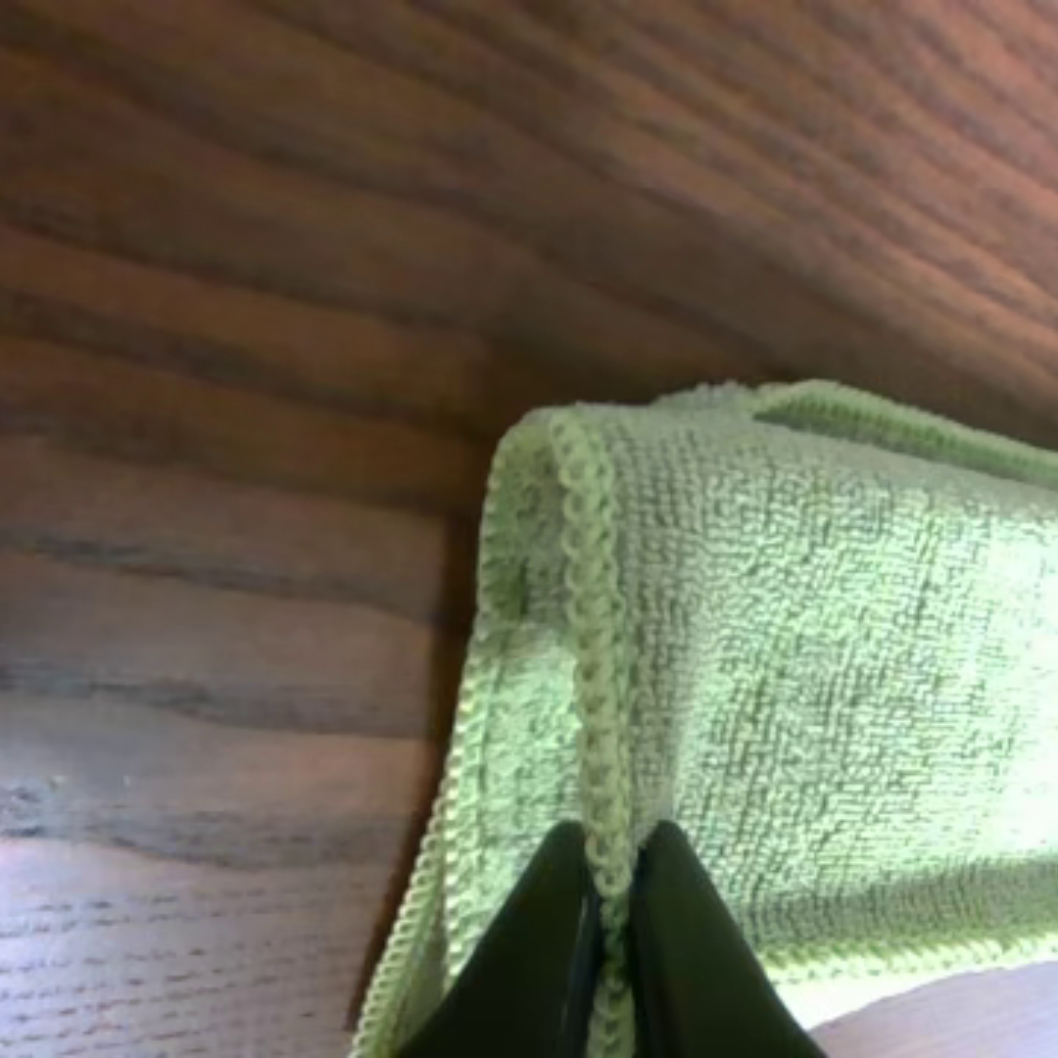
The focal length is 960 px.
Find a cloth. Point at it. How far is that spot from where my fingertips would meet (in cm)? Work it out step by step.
Where the fingertips would meet: at (595, 869), depth ≈ 9.5 cm
Cloth: at (1041, 703), depth ≈ 14.0 cm
Ahead = object depth − fingertip depth = 14.0 − 9.5 = 4.5 cm
Right of the fingertips ≈ 6.5 cm
Down from the fingertips ≈ -0.8 cm
Straight-line distance = √(ahead² + right² + down²) = √(4.5² + 6.5² + (-0.8)²) = 7.9 cm
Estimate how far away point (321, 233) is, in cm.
9.3
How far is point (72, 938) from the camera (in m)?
0.109
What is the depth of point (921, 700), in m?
0.127
